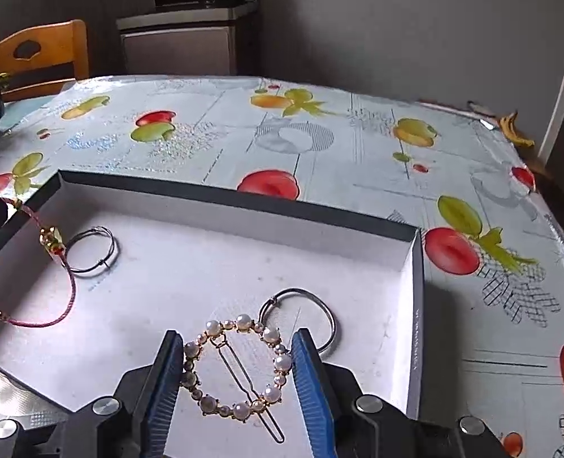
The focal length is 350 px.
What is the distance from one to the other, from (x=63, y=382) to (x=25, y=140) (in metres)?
0.41

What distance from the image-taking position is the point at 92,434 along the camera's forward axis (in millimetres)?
55

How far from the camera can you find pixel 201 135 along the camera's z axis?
0.38 metres

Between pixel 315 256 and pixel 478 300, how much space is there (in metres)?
0.13

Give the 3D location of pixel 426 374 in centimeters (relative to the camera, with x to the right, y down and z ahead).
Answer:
(8.9, 8.3, 18.2)

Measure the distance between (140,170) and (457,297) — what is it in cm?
30.6

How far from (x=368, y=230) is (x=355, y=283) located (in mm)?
36

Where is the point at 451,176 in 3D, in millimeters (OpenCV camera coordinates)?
(186, -59, 345)

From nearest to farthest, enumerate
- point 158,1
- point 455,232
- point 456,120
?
1. point 455,232
2. point 456,120
3. point 158,1

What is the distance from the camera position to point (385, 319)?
20.7 cm

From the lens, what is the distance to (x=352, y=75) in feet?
4.10

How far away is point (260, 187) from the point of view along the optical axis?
0.31 meters

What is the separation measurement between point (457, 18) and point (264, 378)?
1.37 m

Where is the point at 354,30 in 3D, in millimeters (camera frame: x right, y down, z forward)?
(291, -740, 1129)

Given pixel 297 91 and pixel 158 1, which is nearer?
pixel 297 91

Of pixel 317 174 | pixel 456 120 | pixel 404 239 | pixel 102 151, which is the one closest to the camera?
pixel 404 239

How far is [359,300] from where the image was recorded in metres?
0.22

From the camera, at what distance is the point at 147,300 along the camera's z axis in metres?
0.21

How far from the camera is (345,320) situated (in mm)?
206

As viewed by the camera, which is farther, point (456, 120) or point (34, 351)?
point (456, 120)

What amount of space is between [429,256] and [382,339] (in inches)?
3.59

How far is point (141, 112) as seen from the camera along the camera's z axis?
1.424ft
